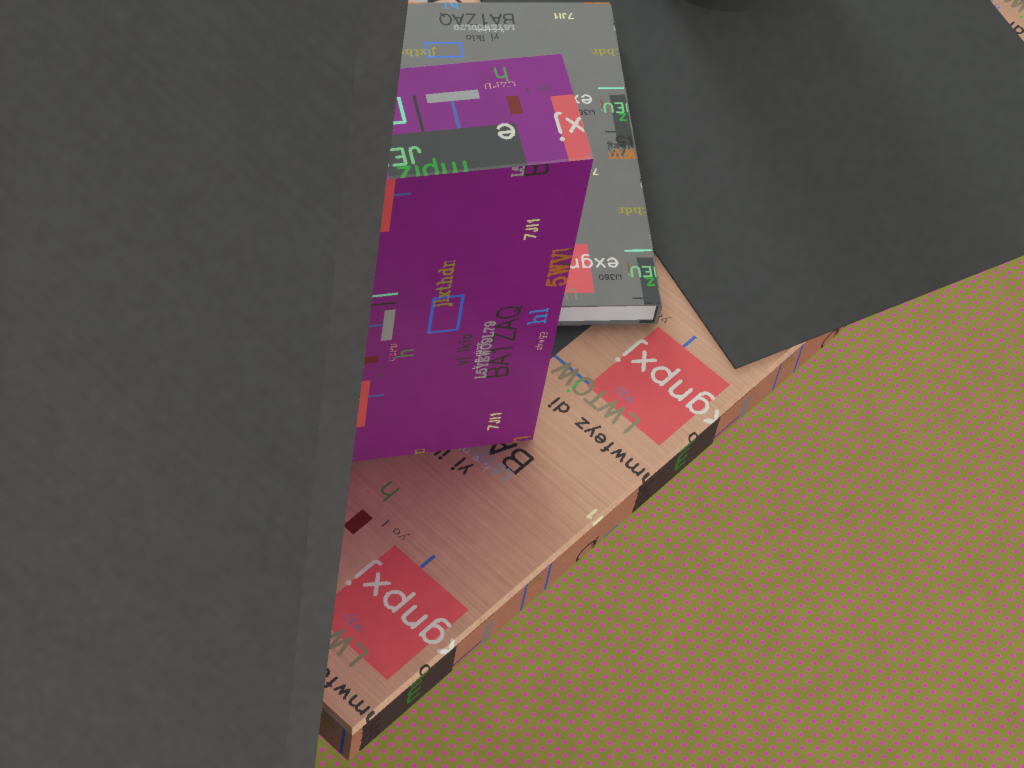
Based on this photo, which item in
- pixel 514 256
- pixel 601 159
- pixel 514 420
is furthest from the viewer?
pixel 601 159

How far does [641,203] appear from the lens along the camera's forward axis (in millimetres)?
1381

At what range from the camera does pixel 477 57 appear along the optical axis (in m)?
1.425

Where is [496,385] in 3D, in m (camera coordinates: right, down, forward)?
(-0.007, 0.001, 1.265)

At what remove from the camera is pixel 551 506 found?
50.83 inches

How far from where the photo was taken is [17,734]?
1.364 meters

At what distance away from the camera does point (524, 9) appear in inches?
57.01

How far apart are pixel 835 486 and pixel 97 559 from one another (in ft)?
4.477

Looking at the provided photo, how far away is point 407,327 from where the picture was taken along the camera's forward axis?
1211 millimetres

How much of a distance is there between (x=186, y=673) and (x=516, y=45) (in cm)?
43.3

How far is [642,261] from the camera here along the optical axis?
1.359 metres

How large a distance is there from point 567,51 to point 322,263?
594 millimetres

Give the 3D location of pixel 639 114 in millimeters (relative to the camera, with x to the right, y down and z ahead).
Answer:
(67, -141, 1436)

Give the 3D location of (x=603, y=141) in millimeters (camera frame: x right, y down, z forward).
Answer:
(47, -124, 1401)

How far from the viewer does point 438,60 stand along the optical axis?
4.660 feet

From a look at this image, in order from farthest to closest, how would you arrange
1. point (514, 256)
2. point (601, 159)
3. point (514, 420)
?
point (601, 159)
point (514, 420)
point (514, 256)

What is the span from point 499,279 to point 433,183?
8.0 cm

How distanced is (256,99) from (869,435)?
1.690 meters

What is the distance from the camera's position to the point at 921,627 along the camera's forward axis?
92.85 inches

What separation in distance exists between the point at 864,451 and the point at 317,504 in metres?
1.532

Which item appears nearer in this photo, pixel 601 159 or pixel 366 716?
pixel 366 716

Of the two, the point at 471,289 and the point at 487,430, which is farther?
the point at 487,430
